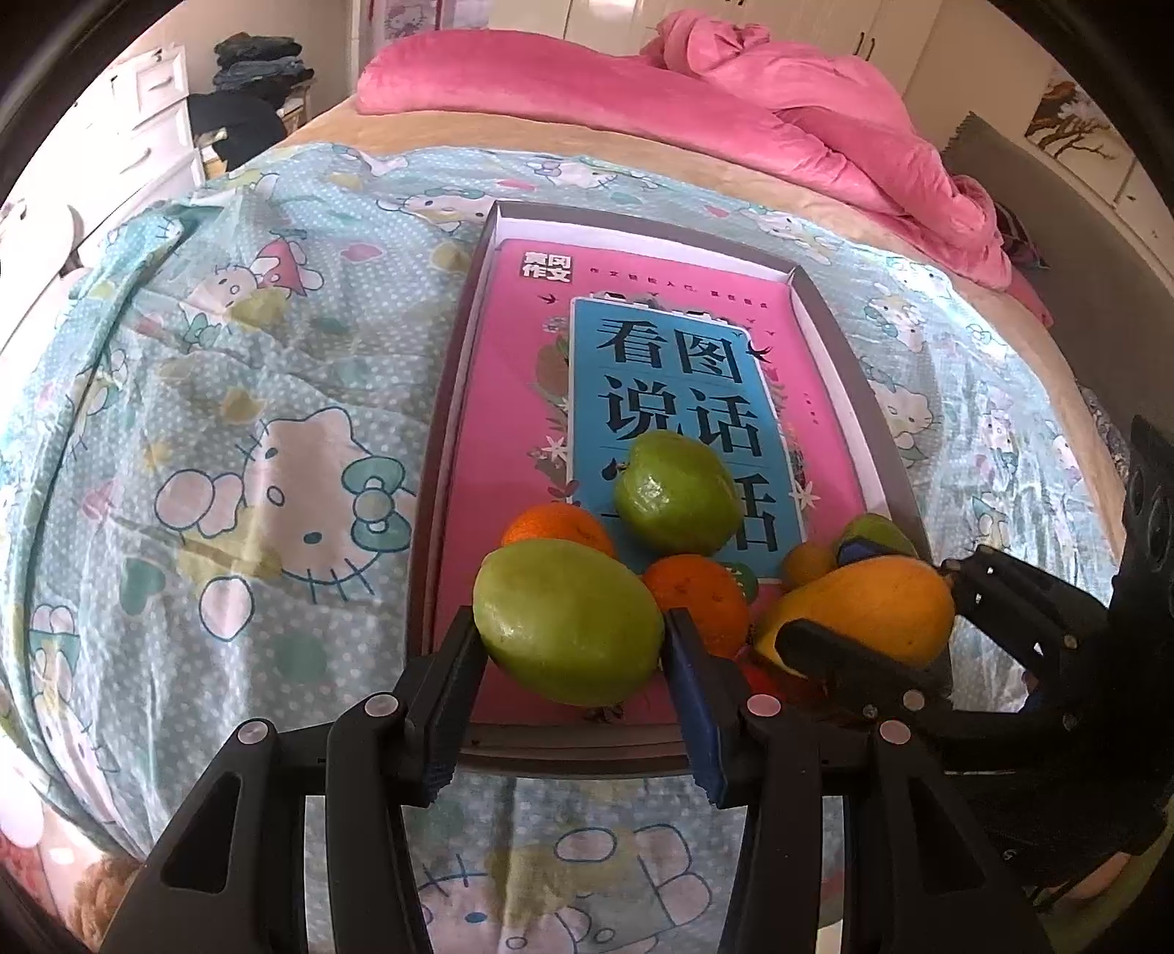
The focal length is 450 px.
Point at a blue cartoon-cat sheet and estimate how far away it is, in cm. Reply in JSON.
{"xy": [213, 432], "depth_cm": 16.6}
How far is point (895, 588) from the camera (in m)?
0.12
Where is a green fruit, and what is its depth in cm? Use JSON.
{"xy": [569, 621], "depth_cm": 9.8}
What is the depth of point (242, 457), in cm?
16.5
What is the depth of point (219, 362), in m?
0.18
